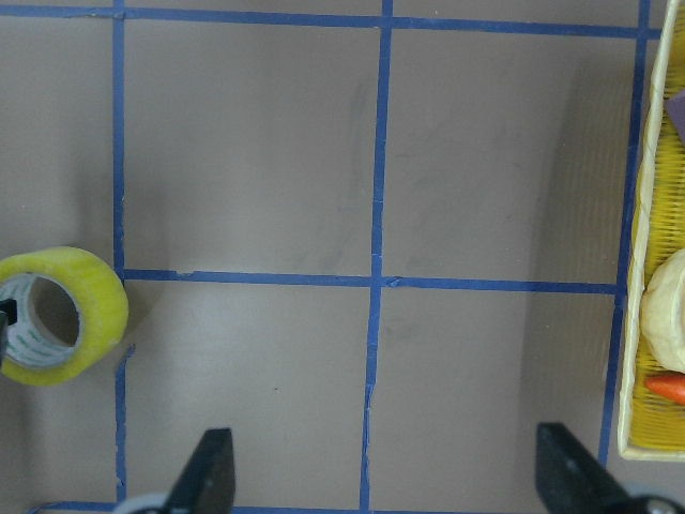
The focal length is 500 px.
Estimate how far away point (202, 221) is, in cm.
46.6
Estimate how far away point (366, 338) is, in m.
0.480
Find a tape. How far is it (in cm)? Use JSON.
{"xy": [41, 358], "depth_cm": 41.8}
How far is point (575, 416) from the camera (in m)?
0.492
